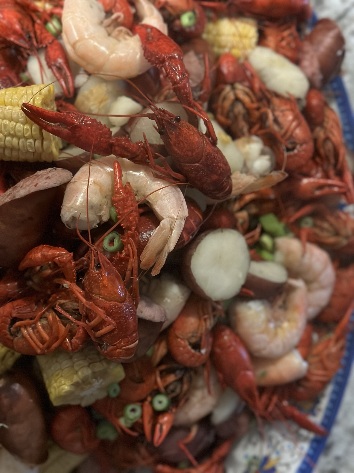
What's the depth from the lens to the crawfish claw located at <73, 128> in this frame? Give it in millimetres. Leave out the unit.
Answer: 260
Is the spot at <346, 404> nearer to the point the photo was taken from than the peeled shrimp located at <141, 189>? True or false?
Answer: false
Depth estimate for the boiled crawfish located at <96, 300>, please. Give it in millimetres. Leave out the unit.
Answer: 268
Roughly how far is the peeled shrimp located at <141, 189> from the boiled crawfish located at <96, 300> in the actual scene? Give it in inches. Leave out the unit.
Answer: 2.5
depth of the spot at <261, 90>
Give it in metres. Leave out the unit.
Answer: 0.369
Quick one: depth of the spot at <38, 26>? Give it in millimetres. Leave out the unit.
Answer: 314
